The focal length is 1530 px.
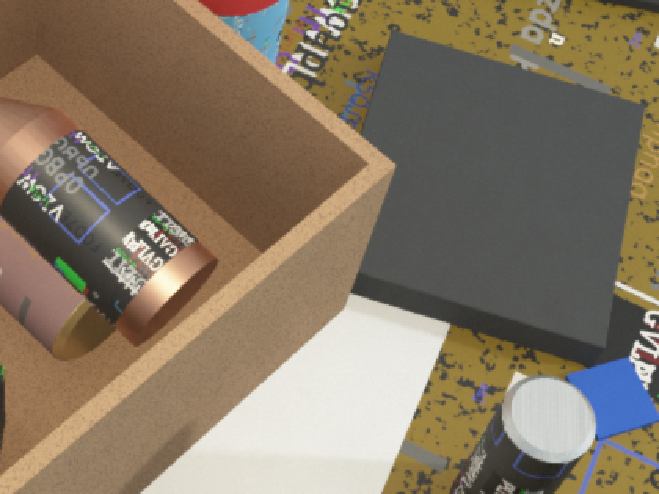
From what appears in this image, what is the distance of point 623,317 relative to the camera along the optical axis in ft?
3.443

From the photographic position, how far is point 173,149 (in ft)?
3.354

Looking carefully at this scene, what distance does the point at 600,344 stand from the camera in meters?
1.000

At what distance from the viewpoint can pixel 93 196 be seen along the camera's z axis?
2.796 ft

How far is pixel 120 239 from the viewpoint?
84.8 centimetres

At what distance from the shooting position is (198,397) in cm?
87.9

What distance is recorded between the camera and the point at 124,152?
1047 millimetres

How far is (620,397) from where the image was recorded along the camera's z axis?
1.011 m

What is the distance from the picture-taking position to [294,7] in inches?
45.08
